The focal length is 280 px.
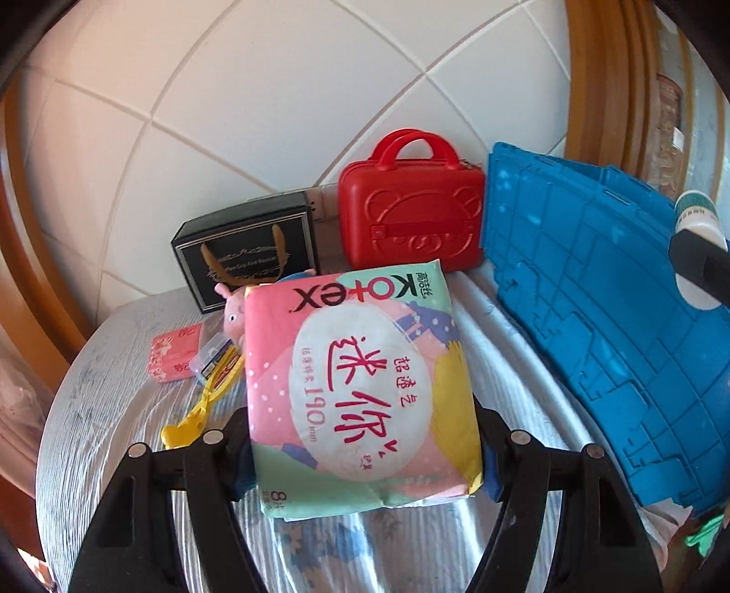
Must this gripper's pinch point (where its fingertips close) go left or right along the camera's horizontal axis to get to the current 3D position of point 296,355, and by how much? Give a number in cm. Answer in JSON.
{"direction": "left", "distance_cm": 1.9}

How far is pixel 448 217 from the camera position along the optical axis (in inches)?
18.84

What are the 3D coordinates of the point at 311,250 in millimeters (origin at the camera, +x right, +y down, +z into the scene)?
(-98, -109, 519)

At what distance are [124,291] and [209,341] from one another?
45.8 cm

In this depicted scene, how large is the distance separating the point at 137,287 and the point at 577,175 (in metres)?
0.92

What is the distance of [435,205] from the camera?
46.1 centimetres

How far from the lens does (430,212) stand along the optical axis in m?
0.47

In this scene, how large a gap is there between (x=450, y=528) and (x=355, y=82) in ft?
2.40

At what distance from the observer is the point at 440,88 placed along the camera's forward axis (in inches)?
18.01

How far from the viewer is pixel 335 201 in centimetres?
58.1

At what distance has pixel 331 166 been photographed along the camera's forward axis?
0.54 m

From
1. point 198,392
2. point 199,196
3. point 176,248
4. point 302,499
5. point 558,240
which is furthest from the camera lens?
point 199,196

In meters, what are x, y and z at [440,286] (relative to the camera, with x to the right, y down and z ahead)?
(0.025, -0.007, 0.089)

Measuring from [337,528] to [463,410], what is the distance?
11.05 inches

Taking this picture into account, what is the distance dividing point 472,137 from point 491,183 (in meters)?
0.28

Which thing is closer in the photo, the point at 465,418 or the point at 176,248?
the point at 465,418

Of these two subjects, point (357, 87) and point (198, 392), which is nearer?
point (198, 392)

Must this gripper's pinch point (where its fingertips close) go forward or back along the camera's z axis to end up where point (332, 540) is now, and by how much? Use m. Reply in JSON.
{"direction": "forward", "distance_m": 0.101}

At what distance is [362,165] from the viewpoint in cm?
45.1

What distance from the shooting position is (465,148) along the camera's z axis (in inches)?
22.15

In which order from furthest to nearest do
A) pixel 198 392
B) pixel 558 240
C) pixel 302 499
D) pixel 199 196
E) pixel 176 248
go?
1. pixel 199 196
2. pixel 176 248
3. pixel 198 392
4. pixel 558 240
5. pixel 302 499

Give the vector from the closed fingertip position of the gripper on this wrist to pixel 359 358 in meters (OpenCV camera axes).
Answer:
(-0.001, -0.021, -0.053)

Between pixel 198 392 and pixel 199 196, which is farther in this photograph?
pixel 199 196

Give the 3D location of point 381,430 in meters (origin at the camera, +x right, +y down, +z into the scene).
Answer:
(0.005, 0.033, 0.070)

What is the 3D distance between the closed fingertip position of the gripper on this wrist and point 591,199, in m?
0.30

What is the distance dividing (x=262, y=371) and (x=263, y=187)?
0.56 m

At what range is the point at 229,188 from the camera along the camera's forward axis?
507mm
